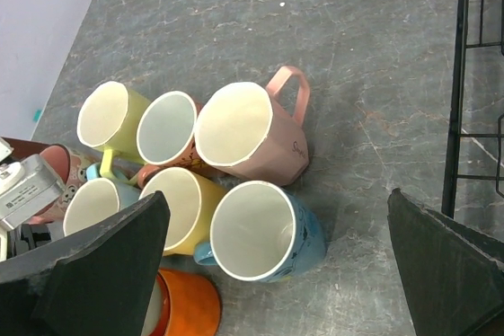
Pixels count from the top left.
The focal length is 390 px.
From the camera's viewpoint, on which side of the orange cup @ (191, 307) is the yellow cup @ (115, 106) not located: left or right?
A. right
B. left
A
Printed on a clear overhead transparency and flipped over, which side of the orange cup @ (191, 307) would the yellow cup @ (115, 106) show up on, right or left?
A. right
B. left
A
